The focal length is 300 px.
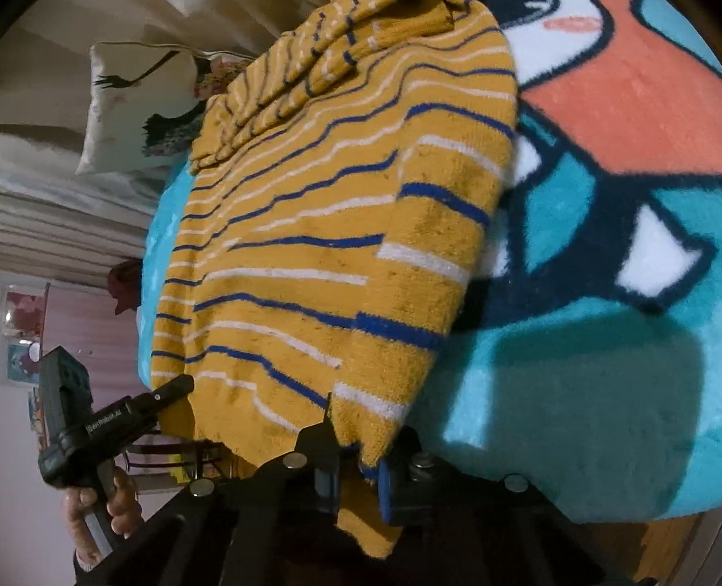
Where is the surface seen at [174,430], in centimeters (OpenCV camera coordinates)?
(-16.9, 12.1, 21.3)

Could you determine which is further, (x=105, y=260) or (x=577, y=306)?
(x=105, y=260)

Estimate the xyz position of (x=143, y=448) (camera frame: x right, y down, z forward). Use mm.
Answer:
(-1151, 792, 1119)

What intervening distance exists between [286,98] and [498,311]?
9.15 inches

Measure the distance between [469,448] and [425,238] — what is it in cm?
7.4

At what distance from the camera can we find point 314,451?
0.265 ft

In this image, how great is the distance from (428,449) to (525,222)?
9.2 cm

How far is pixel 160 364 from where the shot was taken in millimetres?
245

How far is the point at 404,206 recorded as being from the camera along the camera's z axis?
3.83 inches

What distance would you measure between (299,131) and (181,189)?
0.38 meters

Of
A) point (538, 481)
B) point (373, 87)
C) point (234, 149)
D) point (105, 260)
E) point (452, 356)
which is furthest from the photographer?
point (105, 260)

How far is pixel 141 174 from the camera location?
0.55 metres

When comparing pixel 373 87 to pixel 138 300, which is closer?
pixel 373 87

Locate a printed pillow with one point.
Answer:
(136,102)

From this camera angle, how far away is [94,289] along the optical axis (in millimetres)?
1279

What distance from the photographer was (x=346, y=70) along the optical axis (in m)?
0.17

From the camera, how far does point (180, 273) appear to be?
0.28 meters

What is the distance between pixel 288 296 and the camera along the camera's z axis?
158mm

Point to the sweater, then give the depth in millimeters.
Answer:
(333,229), 149 millimeters
